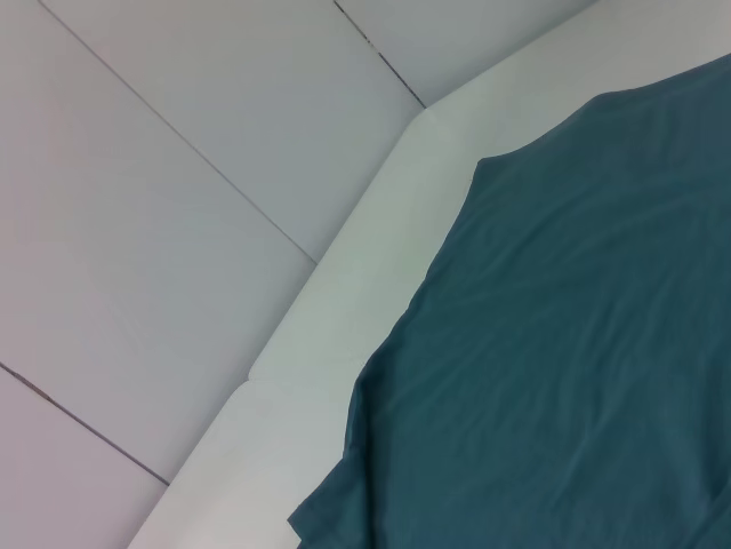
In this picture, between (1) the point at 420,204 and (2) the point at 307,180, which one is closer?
(1) the point at 420,204

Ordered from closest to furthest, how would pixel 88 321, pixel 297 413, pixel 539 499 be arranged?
pixel 539 499 → pixel 297 413 → pixel 88 321

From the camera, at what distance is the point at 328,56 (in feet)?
3.719

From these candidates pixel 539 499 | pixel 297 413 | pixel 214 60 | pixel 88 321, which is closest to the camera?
pixel 539 499

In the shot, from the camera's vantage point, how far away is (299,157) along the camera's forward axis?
1.088 metres

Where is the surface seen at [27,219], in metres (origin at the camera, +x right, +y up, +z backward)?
(-0.415, 0.071, -0.844)

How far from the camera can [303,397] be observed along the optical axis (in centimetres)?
76.4

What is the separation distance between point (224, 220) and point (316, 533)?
59.2 cm

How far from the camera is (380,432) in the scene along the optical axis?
0.578 meters

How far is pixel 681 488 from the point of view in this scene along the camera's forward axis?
13.38 inches

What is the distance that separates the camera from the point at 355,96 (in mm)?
1161

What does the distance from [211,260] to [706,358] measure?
2.378ft

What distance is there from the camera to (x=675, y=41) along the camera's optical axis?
686 mm

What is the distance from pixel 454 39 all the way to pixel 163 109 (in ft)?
1.499

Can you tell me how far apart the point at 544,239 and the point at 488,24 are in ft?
1.823

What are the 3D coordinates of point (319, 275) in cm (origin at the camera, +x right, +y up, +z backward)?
(-7.8, 0.4, -102.4)

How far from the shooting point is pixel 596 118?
67.4 cm

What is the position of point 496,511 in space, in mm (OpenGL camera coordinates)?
(75, -142, -421)

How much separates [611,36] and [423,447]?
1.847 ft

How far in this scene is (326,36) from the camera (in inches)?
44.60

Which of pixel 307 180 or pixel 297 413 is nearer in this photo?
pixel 297 413

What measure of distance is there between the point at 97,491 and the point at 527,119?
687 millimetres

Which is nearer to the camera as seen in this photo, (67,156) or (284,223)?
(67,156)
